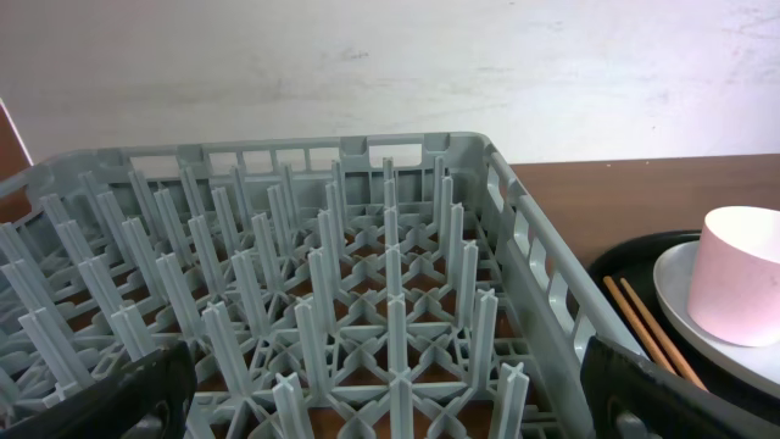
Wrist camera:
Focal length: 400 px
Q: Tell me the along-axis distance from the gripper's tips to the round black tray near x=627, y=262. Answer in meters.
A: For the fingertips to be even with the round black tray, the arm must advance 0.261 m.
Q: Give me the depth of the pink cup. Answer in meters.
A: The pink cup has a depth from the camera of 0.267 m.
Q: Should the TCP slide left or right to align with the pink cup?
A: To bring the tool in line with the pink cup, nudge it right.
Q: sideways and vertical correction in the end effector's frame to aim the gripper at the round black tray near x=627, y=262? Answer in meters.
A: To center the round black tray near x=627, y=262 on the tool axis, the gripper moves 0.234 m to the right and 0.137 m down.
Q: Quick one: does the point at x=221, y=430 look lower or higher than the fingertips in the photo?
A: The point at x=221, y=430 is lower in the photo.
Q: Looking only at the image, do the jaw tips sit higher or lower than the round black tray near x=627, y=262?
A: The jaw tips are lower in the image.
